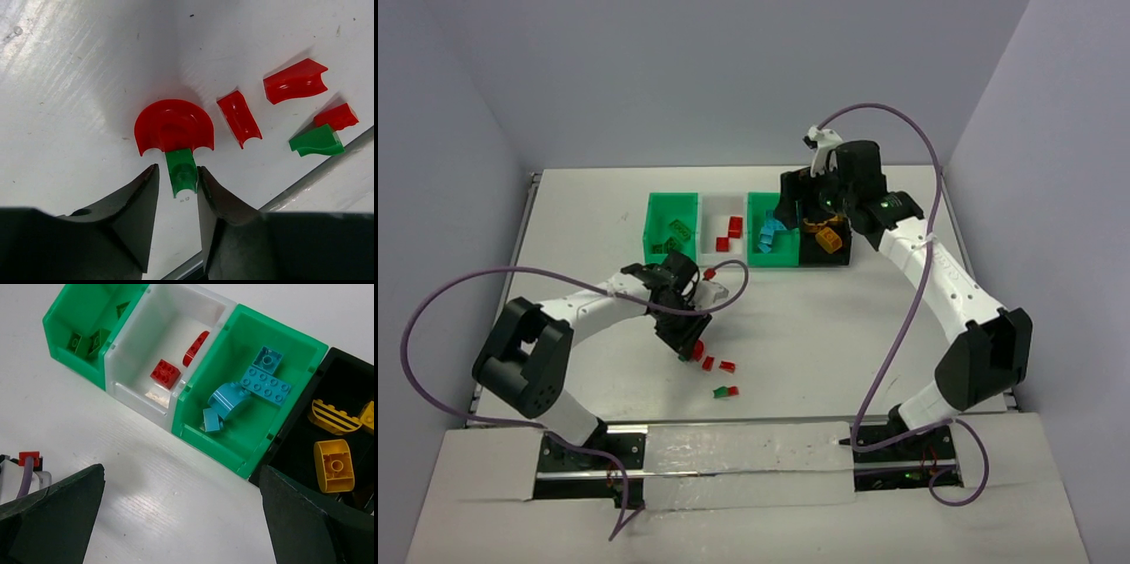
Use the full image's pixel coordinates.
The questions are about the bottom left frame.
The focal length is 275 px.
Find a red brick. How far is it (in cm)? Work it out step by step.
Pixel: (165, 373)
Opposite edges: (159, 384), (172, 364)
Span in the image = sqrt((172 - 159)^2 + (384 - 364)^2) = 24 px
Real span: about 3.4 cm
Distance from the camera = focal length * real span / span in the image = 275 * 3.4 / 24 = 39.0 cm
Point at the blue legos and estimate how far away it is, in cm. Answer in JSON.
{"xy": [267, 387], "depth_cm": 37.0}
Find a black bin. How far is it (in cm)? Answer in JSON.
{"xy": [288, 432], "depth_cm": 30.0}
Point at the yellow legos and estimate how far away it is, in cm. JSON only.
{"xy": [334, 465], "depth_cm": 32.8}
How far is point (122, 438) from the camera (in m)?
0.43
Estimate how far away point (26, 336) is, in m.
0.49
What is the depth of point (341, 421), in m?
0.33
